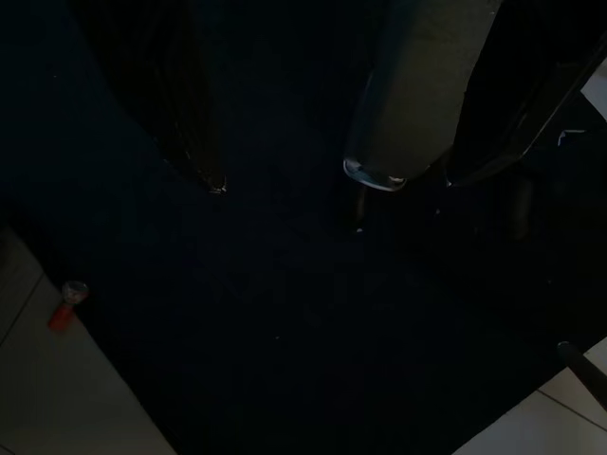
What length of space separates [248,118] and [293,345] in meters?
0.403

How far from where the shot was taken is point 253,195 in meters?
0.650

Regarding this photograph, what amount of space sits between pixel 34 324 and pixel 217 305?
32.0 centimetres

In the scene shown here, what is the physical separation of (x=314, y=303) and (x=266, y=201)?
0.195 meters

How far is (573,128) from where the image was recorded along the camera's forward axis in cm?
65.5

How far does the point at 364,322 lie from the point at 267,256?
20.4 centimetres

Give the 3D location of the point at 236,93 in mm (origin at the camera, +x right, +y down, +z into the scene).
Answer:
(-113, -241, 659)

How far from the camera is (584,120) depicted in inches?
25.93

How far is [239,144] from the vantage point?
0.654 m

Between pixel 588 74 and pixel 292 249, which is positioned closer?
pixel 588 74

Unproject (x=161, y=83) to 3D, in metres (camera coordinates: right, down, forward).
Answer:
(-0.025, -0.027, 0.068)

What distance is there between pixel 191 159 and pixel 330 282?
577 millimetres

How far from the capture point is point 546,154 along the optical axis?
0.655 meters

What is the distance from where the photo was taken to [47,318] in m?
0.640

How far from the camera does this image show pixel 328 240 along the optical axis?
2.123 ft

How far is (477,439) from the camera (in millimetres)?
647

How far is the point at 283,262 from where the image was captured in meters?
0.646

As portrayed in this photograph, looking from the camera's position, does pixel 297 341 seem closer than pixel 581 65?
No

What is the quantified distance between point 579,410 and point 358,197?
54.1cm

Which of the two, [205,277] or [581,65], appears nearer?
[581,65]

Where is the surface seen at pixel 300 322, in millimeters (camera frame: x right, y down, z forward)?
(-1, 160, 644)
